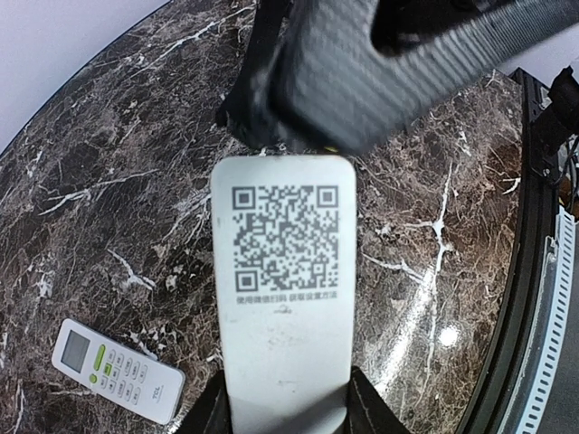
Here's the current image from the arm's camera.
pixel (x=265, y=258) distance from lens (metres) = 0.07
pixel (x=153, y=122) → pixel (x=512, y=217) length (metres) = 0.48
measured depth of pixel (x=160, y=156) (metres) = 0.34
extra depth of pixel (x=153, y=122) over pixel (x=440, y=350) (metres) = 0.10
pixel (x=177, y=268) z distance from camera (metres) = 0.29
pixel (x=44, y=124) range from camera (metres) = 0.36
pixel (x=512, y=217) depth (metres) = 0.33
